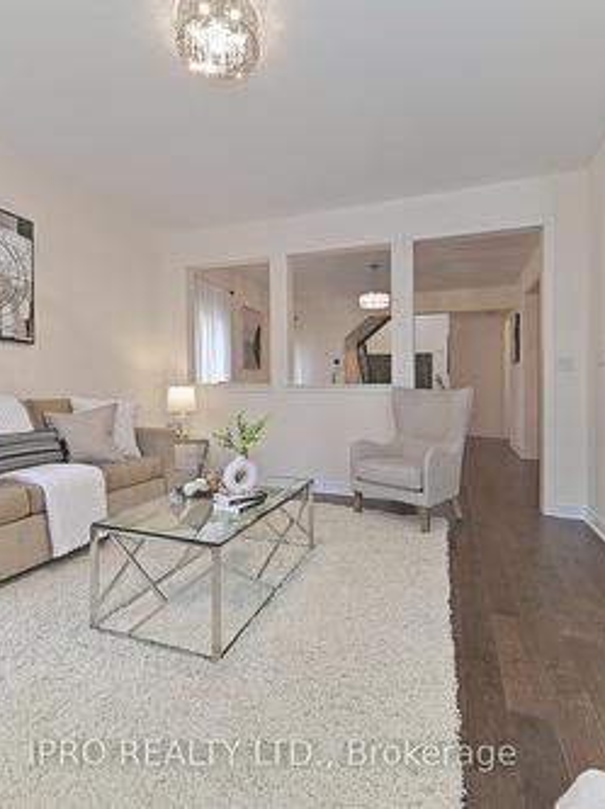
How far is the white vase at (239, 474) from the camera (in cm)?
245.5
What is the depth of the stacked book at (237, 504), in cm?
227.1
